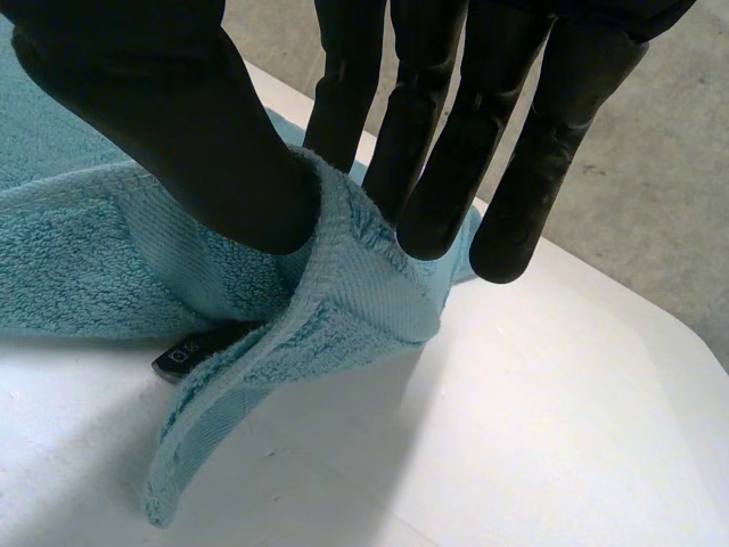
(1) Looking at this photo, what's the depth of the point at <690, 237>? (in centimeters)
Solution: 57.4 cm
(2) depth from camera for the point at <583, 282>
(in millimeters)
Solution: 533 mm
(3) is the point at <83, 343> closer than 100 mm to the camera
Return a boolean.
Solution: False
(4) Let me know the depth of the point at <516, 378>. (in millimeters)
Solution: 292 mm
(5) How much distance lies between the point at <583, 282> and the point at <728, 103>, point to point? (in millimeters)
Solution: 261 mm
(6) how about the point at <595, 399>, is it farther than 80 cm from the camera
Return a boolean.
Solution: False
